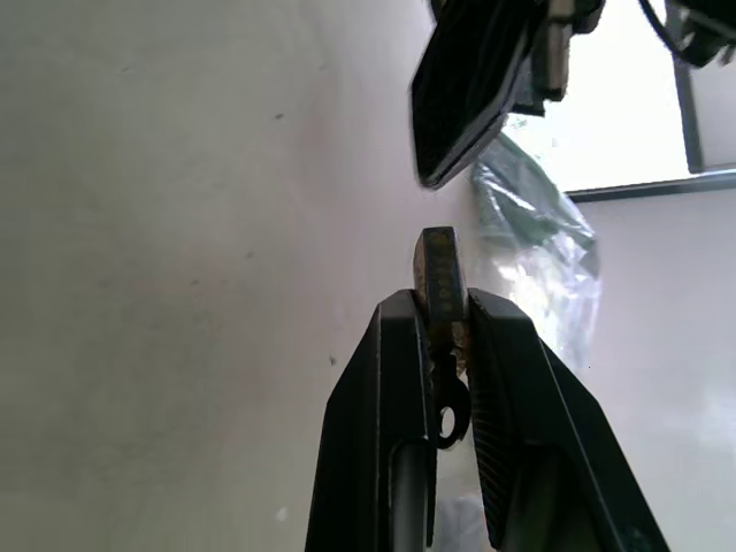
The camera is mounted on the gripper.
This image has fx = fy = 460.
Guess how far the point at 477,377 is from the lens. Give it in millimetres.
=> Approx. 75 millimeters.
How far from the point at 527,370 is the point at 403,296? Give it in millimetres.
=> Approx. 34 millimeters.
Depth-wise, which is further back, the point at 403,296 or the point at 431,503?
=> The point at 403,296.
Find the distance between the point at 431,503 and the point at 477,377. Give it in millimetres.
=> Approx. 22 millimeters.
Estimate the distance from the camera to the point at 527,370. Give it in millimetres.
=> Approx. 66 millimeters.
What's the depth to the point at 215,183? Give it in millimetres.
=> Approx. 169 millimeters.
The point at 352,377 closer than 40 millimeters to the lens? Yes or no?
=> No.
